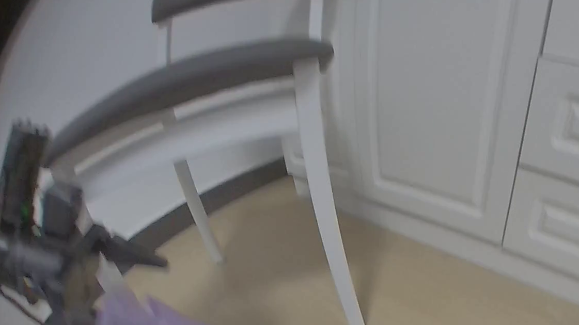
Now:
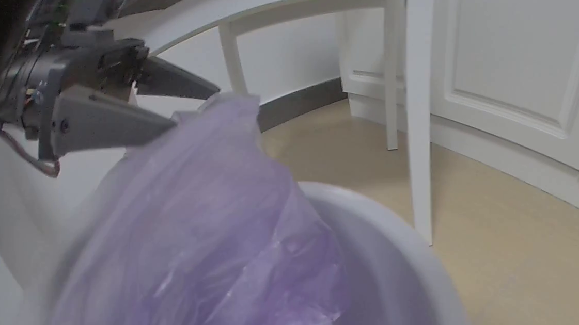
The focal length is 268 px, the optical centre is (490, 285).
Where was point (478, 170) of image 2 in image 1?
[410, 248]
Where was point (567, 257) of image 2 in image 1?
out of view
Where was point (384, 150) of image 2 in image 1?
hidden
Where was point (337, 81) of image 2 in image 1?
[281, 161]
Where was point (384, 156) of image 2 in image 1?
hidden
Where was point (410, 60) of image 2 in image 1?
[315, 191]
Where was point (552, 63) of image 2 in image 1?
[461, 150]
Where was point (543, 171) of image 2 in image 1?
[468, 245]
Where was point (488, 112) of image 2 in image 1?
[413, 196]
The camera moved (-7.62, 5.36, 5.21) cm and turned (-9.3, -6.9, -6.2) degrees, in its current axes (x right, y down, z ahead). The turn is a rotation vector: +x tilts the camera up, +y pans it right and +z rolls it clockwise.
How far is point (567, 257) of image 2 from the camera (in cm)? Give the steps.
Match in image 1: out of view, so can't triangulate
Depth ≈ 45.6 cm
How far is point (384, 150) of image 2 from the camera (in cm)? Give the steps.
Match in image 1: hidden, so can't triangulate
Depth ≈ 61.5 cm
